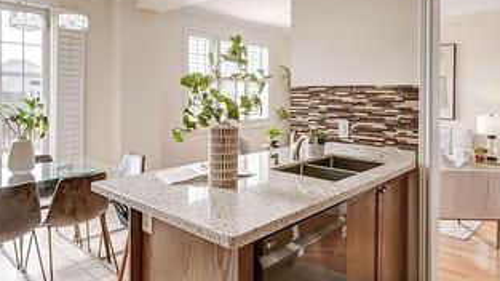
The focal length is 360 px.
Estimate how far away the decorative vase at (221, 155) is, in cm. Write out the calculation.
Edge pixels: (223, 123), (223, 188)
Actual size ~ 30.8 cm
Size in pixels = 188 - 123 = 65 px
Depth = focal length * actual size / size in pixels = 360 * 30.8 / 65 = 170.6 cm
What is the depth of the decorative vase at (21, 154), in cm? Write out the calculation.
Edge pixels: (21, 138), (21, 174)
Actual size ~ 27.8 cm
Size in pixels = 174 - 138 = 36 px
Depth = focal length * actual size / size in pixels = 360 * 27.8 / 36 = 278.0 cm
